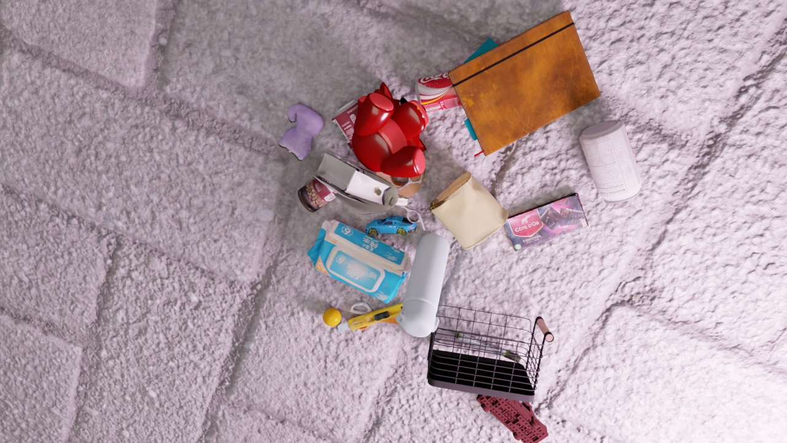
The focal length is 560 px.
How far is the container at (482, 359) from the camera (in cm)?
113.1
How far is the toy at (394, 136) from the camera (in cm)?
99.0
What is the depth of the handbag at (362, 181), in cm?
102.6
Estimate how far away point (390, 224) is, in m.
1.122
